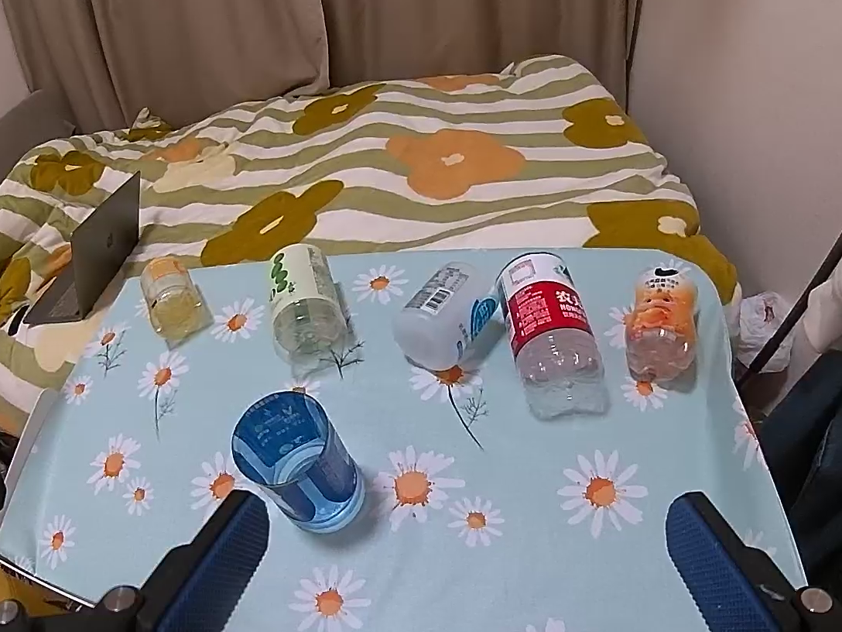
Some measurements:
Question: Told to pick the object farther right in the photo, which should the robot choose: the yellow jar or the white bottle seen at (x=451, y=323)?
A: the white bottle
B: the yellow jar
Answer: A: the white bottle

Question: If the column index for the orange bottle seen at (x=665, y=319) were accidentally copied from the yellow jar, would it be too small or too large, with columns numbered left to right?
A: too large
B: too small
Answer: B: too small

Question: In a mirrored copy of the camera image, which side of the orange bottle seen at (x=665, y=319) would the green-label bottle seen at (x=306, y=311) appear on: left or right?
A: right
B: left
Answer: A: right

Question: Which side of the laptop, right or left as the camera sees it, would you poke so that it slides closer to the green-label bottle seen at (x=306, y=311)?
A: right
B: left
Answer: B: left

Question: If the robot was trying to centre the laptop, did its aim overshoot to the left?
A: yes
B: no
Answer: B: no

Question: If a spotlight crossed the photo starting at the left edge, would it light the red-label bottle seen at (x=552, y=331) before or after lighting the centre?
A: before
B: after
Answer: B: after

